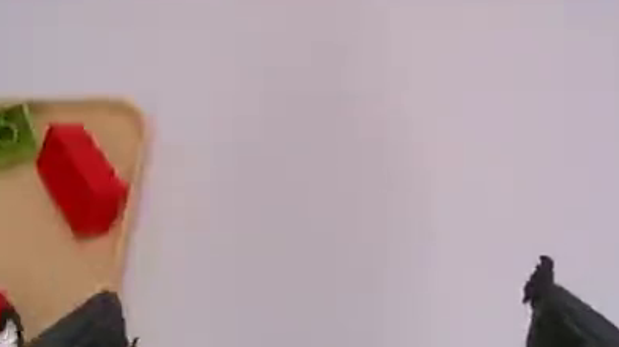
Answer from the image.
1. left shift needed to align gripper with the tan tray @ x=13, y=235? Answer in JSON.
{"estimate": true}
